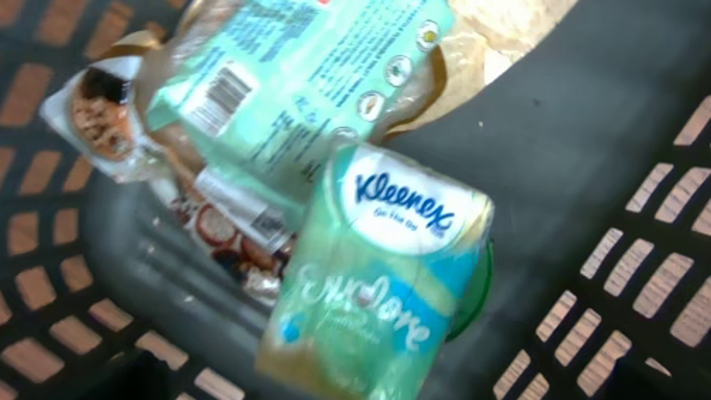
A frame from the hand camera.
* **the packet at [392, 237] actual length:** 7.4 cm
* **estimated width of the packet at [392, 237]:** 5.0 cm
